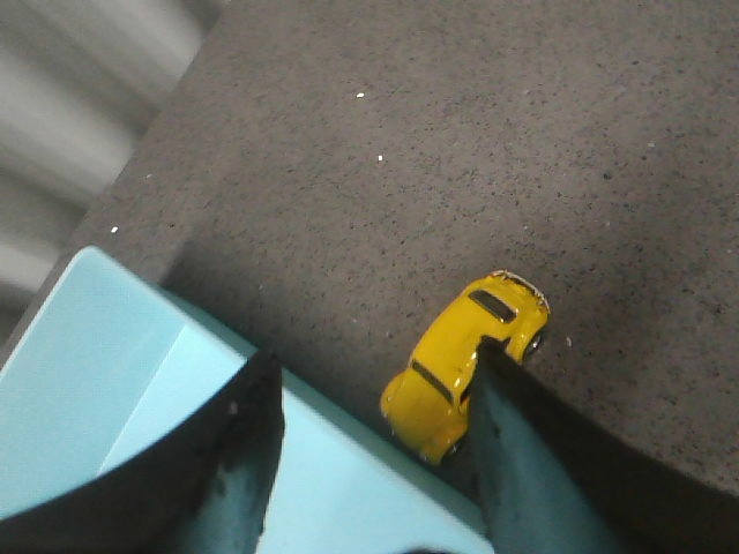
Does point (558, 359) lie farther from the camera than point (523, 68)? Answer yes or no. No.
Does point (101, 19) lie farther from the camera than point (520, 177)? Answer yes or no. Yes.
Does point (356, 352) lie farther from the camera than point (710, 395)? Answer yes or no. Yes.
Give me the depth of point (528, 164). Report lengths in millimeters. 354
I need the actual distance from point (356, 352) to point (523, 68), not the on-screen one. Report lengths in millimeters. 218
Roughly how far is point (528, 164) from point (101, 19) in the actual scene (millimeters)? 384
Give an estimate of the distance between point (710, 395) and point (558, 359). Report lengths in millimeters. 69
